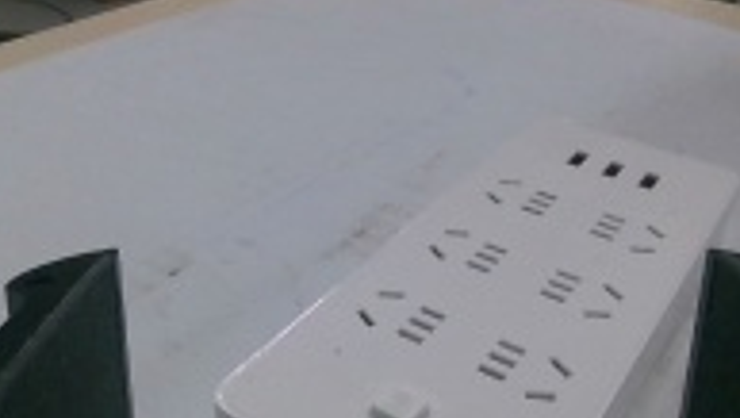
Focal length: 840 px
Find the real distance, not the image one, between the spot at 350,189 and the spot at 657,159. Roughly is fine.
124 mm
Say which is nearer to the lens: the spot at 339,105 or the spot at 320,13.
the spot at 339,105
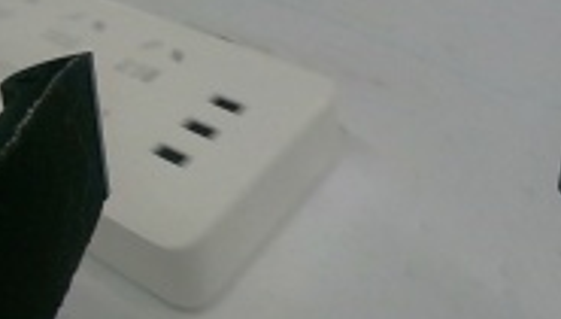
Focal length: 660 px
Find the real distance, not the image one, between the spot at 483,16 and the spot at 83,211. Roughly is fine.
247 mm
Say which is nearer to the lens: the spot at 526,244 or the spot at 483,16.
the spot at 526,244
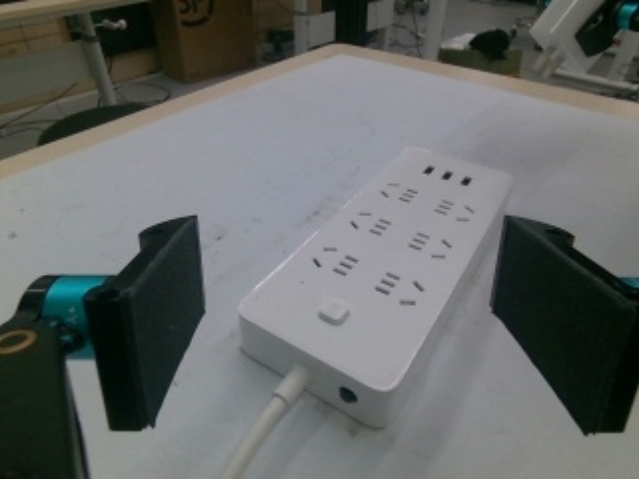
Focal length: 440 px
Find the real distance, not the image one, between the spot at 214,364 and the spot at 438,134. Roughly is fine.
328 mm
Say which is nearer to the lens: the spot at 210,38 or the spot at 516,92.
the spot at 516,92
